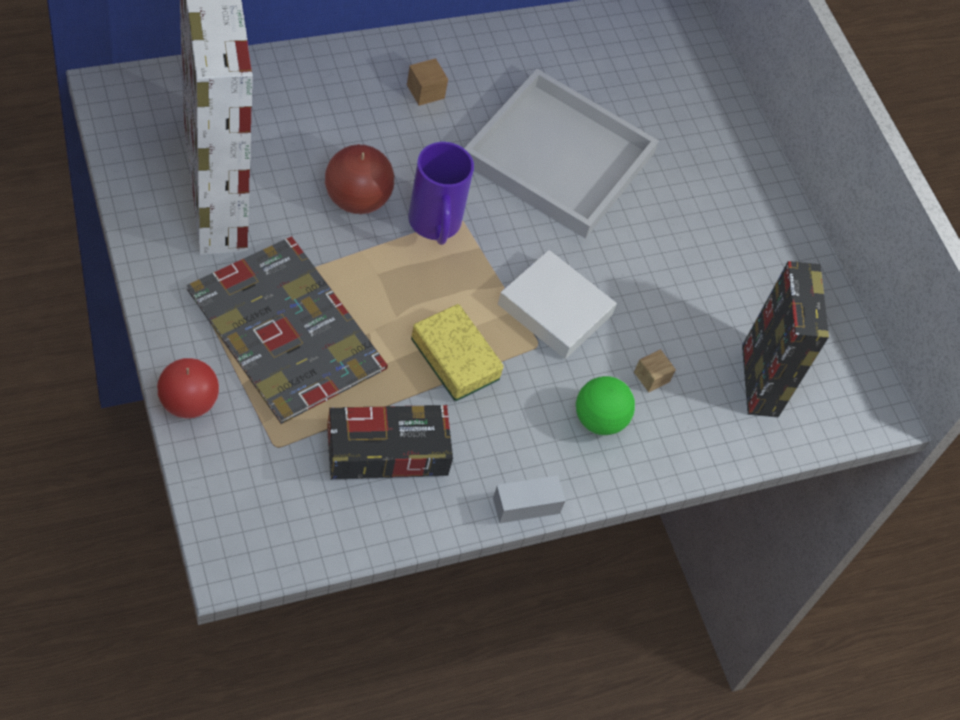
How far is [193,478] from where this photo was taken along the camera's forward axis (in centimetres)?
164.2

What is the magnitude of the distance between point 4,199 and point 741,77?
1.428m

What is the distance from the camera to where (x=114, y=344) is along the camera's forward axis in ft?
8.070

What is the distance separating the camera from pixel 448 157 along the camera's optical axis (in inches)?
71.36

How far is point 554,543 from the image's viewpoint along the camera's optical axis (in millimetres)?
2603

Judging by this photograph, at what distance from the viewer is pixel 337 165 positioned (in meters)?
1.803

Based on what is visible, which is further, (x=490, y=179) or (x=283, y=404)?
(x=490, y=179)

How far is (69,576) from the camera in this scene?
2.450 meters

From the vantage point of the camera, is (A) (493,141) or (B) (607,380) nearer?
(B) (607,380)

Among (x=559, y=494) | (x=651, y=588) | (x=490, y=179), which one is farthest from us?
(x=651, y=588)

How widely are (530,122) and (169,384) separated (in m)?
0.612

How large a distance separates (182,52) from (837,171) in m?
0.798

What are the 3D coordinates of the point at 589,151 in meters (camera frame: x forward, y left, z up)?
(1.955, -0.139, 0.265)

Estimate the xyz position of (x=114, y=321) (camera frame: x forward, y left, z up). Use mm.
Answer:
(2405, 571, 60)

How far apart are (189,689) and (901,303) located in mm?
1247

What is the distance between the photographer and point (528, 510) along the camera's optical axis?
1.654 metres

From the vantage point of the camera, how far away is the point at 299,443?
1.682 meters
